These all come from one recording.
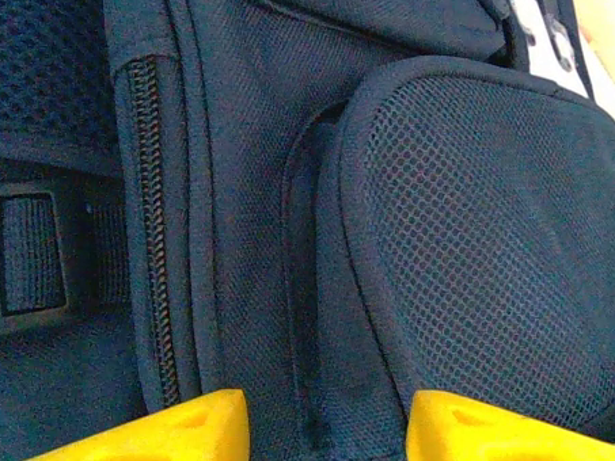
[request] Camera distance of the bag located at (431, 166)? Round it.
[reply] ~0.13 meters.
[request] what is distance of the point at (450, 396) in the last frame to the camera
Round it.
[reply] ~0.09 meters.
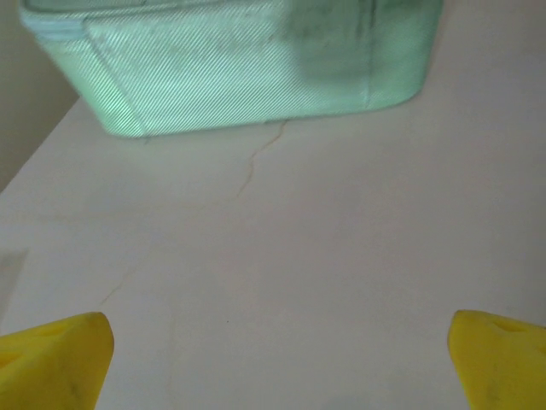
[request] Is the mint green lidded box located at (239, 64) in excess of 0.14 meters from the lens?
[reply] Yes.
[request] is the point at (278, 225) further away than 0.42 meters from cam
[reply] No.
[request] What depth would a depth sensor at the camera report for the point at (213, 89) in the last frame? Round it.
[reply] ~0.22 meters.
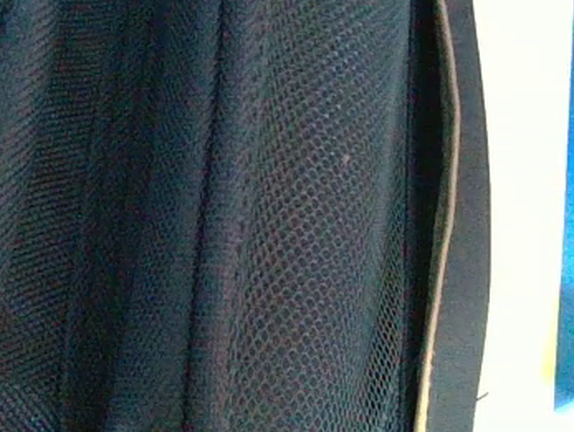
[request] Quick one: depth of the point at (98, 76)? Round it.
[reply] ~0.11 meters.
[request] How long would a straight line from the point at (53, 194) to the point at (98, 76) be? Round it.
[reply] ~0.02 meters.
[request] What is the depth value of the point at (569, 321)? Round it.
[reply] ~0.64 meters.
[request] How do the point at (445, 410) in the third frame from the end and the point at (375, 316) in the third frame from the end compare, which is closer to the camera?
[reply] The point at (445, 410) in the third frame from the end.
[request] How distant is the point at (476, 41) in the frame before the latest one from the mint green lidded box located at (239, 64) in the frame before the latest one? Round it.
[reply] ~0.19 meters.
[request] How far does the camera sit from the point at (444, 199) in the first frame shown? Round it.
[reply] ~0.13 meters.
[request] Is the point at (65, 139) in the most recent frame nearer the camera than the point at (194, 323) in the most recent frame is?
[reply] No.
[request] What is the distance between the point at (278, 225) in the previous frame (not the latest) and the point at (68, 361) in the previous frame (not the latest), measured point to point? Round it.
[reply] ~0.13 meters.
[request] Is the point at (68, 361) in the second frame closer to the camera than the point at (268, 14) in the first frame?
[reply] Yes.
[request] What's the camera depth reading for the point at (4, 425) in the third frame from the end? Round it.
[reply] ~0.13 meters.
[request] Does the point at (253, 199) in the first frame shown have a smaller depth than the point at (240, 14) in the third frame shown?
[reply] No.
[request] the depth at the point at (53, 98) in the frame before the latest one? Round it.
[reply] ~0.29 meters.
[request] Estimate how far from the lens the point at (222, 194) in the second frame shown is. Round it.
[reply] ~0.21 meters.
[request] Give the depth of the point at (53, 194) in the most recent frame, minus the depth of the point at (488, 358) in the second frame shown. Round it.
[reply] 0.03 meters.
